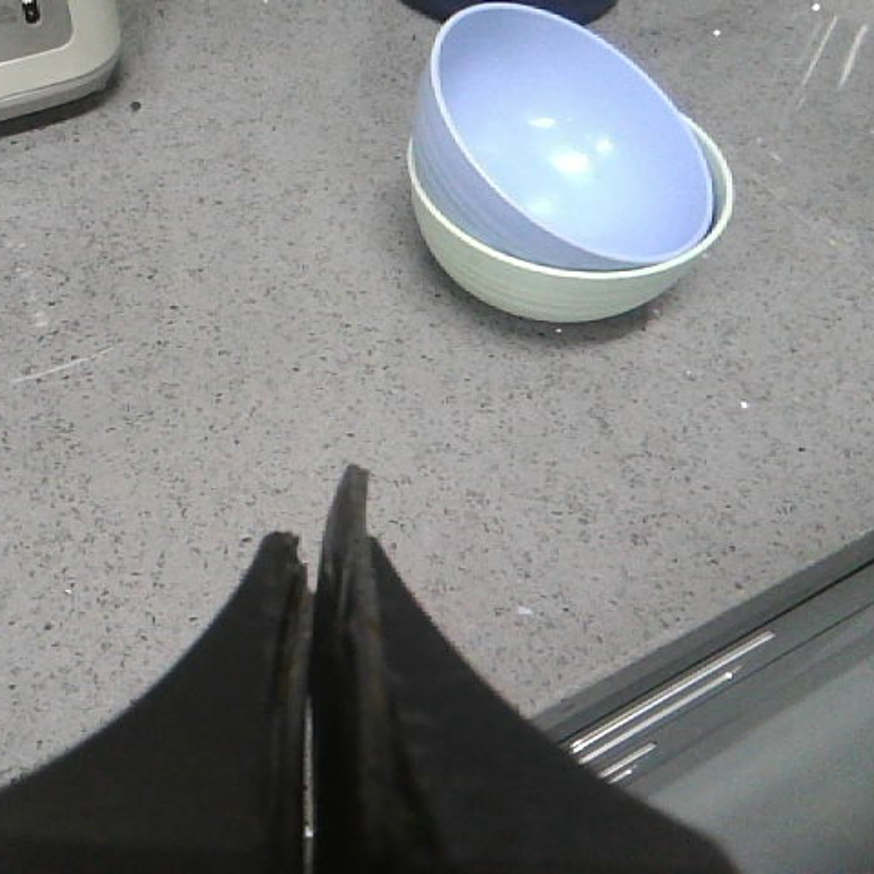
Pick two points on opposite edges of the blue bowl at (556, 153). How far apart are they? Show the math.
Real span ≈ 12.7 cm
Edges: (419, 97), (713, 194)
Span in the image = √((713 - 419)² + (194 - 97)²) = 310 px
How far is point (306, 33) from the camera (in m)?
0.527
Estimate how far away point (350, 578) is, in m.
0.100
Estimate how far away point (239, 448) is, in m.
0.347
